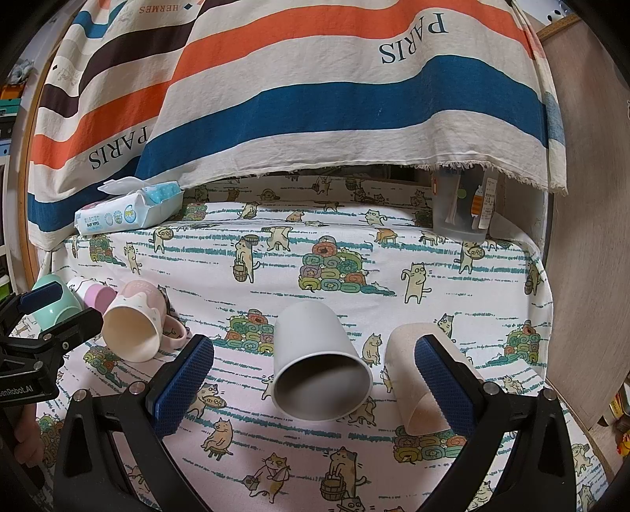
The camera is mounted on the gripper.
Quick one: depth of the point at 399,448? (in m) Reply in plain English.
Answer:
The point at 399,448 sits about 0.153 m away.
Estimate depth: the point at 378,420. (in m) Reply in plain English.
Answer:
Around 0.189 m.
Estimate depth: the point at 373,317. (in m) Reply in plain English.
Answer:
It's 0.279 m away.
How far is the point at 373,317 located from the point at 404,131? (in m) Reply in plain English.
Answer:
About 0.228 m.
Is the point at 346,184 nearer to the camera than the point at 201,331, or the other way round? Reply in plain English.
Answer:
Should be the point at 201,331.
Estimate how far the point at 346,184 lies from the point at 250,359 in the physical scene. (in m) Reply in plain English.
Answer:
Straight line: 0.309 m.
From the point at 399,448, how far is the point at 201,331? (in m) Reply in plain English.
Answer:
I get 0.288 m.
